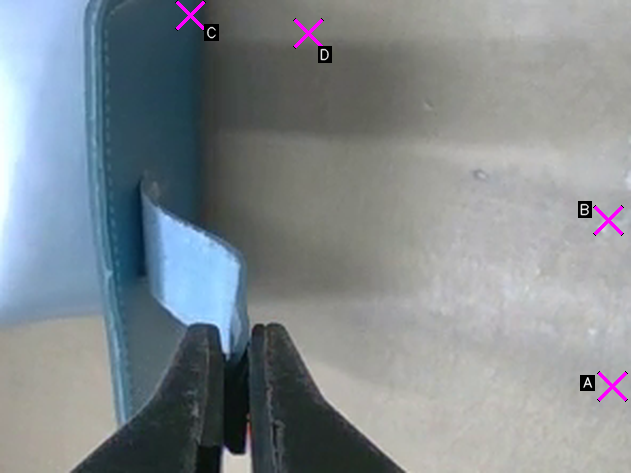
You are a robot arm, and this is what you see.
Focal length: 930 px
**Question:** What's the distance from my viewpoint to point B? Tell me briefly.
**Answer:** Point B sits about 18.6 cm away.

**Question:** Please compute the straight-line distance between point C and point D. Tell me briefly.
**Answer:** The distance is about 3.0 cm.

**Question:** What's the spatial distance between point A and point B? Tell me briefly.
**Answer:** 3.6 cm or so.

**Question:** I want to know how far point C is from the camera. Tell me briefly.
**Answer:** Depth: 22.2 cm.

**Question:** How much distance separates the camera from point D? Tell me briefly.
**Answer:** It's roughly 21.5 cm from the lens.

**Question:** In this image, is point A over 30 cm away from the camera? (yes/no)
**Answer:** no

